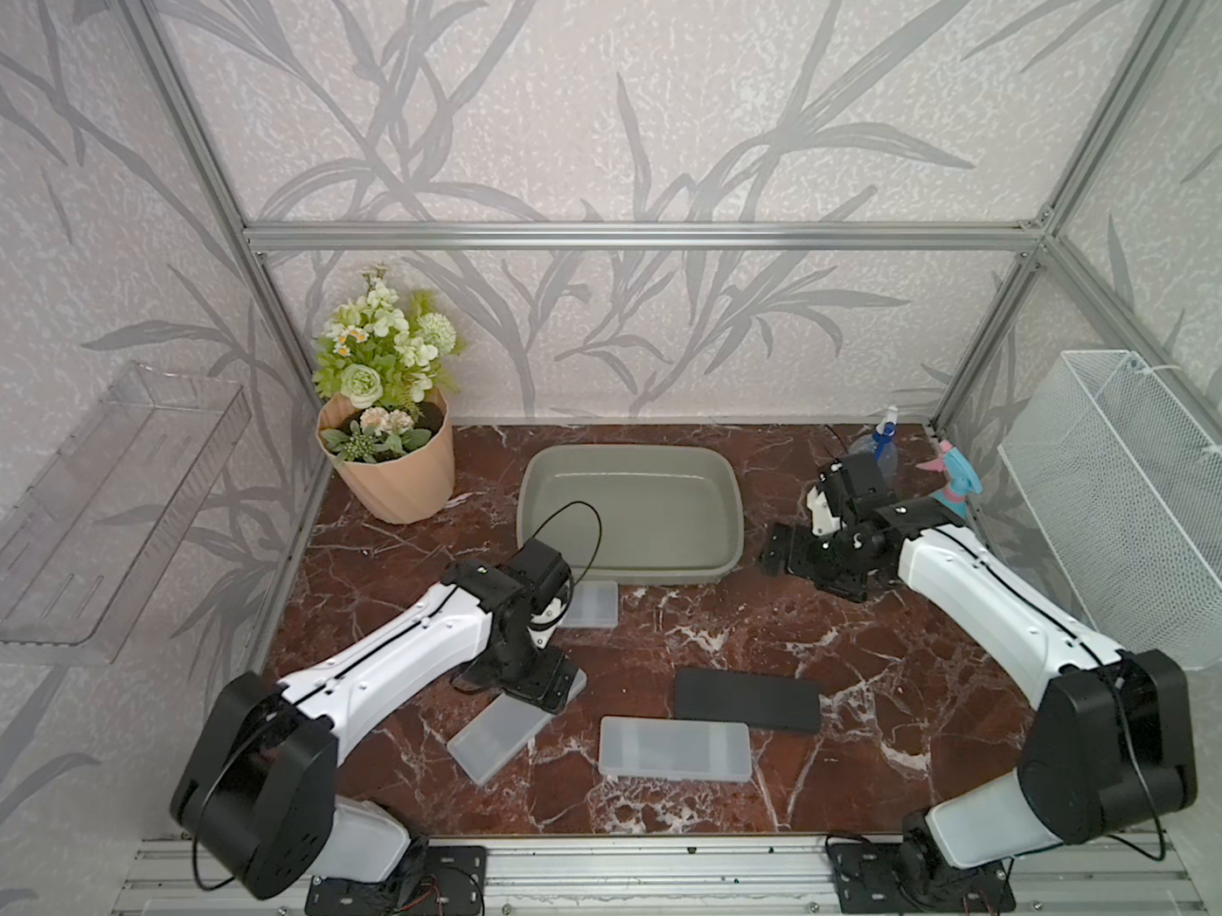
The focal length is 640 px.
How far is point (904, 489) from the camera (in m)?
1.143
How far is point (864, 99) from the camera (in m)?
0.845
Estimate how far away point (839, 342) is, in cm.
115.0
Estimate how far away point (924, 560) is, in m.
0.584
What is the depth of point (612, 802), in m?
0.810
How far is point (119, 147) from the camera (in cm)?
74.9
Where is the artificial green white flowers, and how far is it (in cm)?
(380, 358), 91.9 cm
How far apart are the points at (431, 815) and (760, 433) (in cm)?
83.2
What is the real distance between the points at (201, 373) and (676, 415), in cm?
78.5
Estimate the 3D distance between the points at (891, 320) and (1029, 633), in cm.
75.2
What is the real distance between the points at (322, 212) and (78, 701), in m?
0.697
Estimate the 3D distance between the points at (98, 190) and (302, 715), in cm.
66.5
